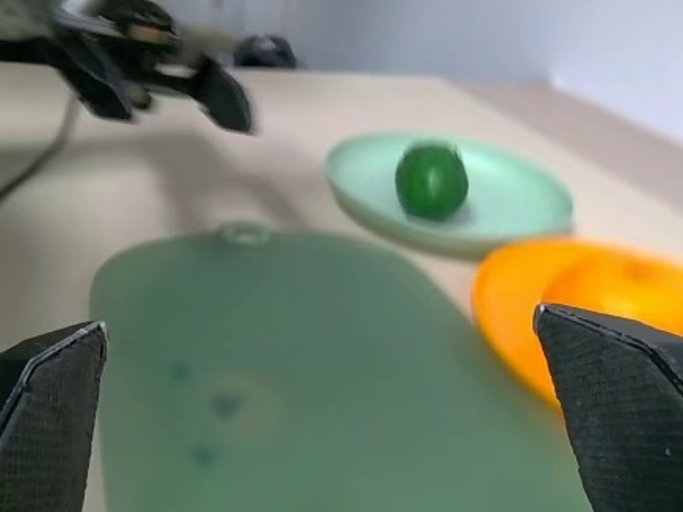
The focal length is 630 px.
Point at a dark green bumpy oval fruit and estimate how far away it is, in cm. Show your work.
Location: (431, 179)
Endpoints: (397, 181), (467, 181)
Apparent size = 467 − 397 = 70 px
Physical size ≈ 5.0 cm
Distance = focal length × physical size / apparent size = 630 × 5.0 / 70 = 45.0 cm
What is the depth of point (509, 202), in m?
0.51
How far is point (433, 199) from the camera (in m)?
0.45
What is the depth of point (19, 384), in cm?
7.1
